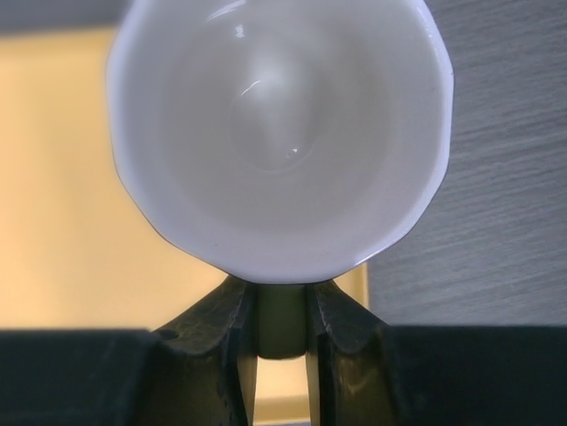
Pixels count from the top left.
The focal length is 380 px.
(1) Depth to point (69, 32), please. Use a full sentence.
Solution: Point (69, 32) sits 19 cm from the camera.
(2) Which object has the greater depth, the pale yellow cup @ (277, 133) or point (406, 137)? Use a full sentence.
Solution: Of the pair the pale yellow cup @ (277, 133) and point (406, 137), the one farther out is the pale yellow cup @ (277, 133).
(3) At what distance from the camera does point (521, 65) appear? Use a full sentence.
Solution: Point (521, 65) is at a depth of 19 cm.
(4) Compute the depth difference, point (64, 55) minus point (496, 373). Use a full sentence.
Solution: Behind point (496, 373), at a greater camera distance, sits point (64, 55), by 16 cm.
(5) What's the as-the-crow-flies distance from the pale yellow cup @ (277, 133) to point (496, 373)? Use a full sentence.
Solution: Going straight from the pale yellow cup @ (277, 133) to point (496, 373) covers 10 cm.
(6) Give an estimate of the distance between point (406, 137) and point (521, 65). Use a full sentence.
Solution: Measured point to point, point (406, 137) and point (521, 65) are 14 cm apart.
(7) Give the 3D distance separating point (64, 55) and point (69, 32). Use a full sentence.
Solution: As the crow flies, point (64, 55) to point (69, 32) is 1 cm.
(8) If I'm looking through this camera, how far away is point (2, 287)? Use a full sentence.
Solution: Along the camera's viewing axis, point (2, 287) is 22 cm out.
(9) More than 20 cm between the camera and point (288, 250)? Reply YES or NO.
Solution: NO
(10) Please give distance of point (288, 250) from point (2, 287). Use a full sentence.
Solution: Between point (288, 250) and point (2, 287), the distance is 20 cm.
